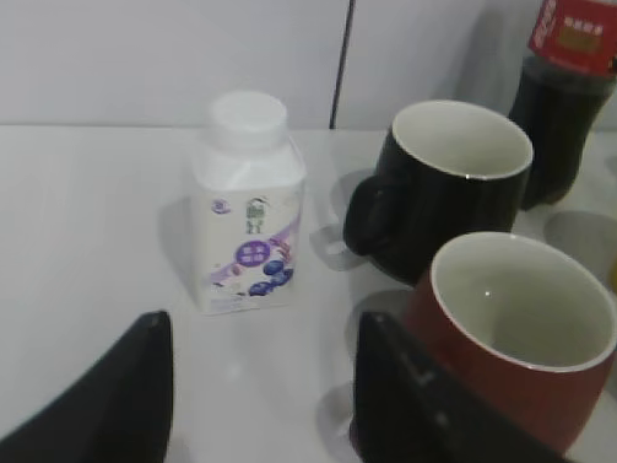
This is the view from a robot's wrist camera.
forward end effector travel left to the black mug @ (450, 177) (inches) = 8.3
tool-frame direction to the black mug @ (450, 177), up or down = down
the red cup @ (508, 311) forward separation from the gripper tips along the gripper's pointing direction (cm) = 15.8
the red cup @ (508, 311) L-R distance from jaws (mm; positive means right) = 123
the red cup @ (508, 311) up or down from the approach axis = down
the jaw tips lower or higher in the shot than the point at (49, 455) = higher
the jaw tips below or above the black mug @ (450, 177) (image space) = below
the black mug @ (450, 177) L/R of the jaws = right
